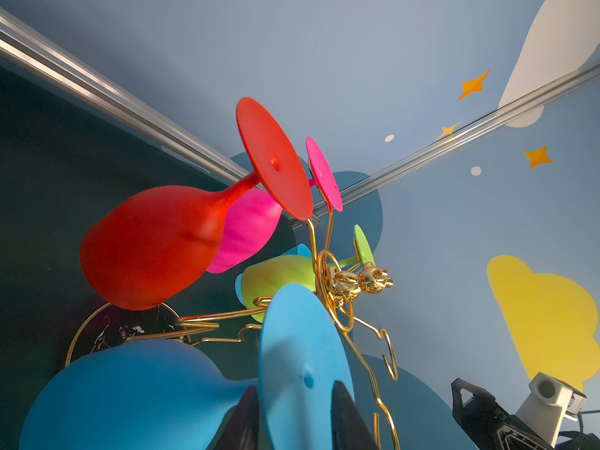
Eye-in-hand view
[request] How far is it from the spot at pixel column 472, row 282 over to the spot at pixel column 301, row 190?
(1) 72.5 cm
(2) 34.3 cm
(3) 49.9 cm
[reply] 1
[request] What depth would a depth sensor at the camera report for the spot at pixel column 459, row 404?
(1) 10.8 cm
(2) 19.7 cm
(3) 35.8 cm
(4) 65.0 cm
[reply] 3
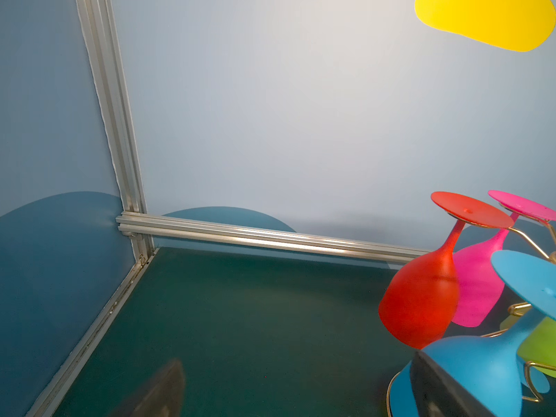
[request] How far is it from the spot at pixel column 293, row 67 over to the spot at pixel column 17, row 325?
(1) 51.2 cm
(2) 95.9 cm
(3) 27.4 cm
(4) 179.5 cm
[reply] 1
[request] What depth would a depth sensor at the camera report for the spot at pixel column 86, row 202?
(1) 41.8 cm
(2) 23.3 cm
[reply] 1
